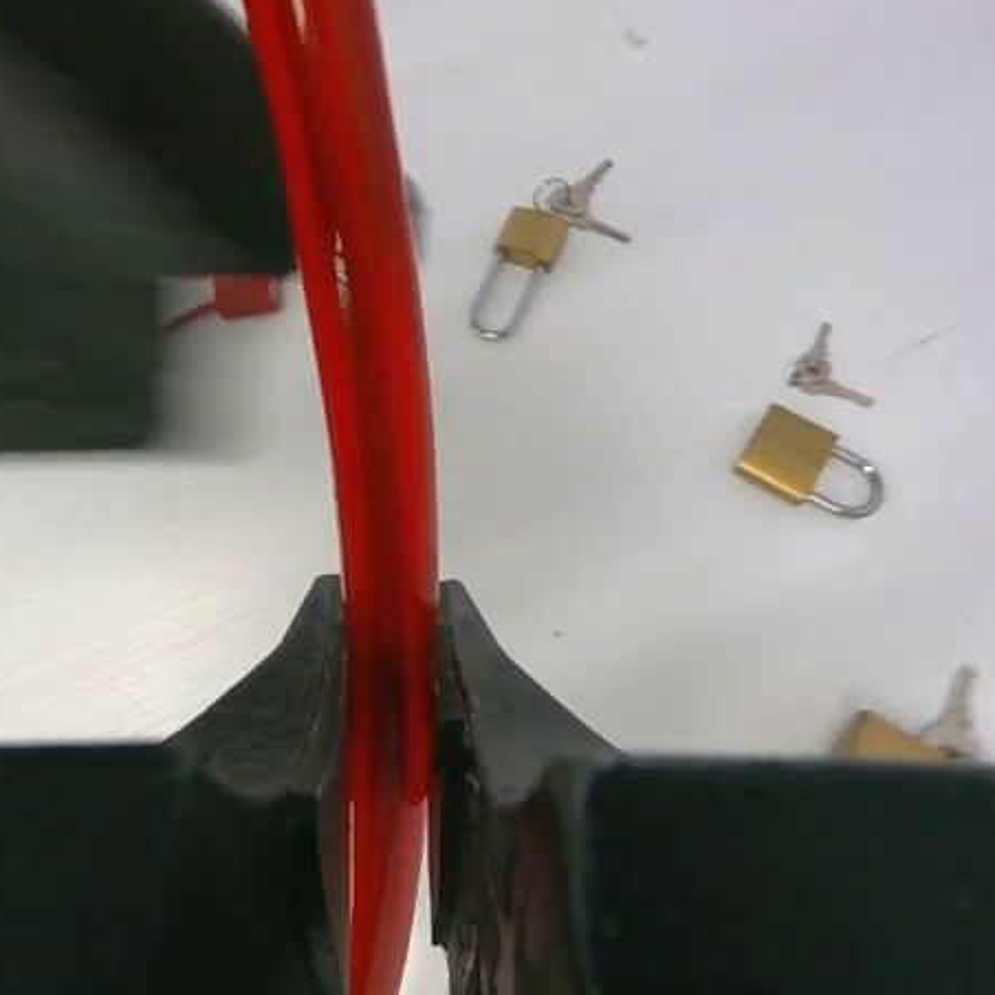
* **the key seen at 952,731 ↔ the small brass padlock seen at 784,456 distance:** 12.3 centimeters
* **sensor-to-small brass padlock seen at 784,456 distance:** 36.4 centimeters
